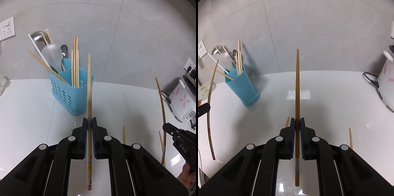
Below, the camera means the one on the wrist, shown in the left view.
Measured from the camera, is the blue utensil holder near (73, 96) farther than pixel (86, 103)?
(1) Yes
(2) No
(2)
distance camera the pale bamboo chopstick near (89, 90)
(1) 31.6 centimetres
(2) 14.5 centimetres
(2)
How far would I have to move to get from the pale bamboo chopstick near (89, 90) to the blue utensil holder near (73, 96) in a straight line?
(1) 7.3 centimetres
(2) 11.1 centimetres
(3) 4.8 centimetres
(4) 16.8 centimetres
(2)
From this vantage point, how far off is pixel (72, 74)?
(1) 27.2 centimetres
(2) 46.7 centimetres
(1)
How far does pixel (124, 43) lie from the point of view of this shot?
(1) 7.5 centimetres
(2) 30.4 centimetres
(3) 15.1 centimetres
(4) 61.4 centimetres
(2)
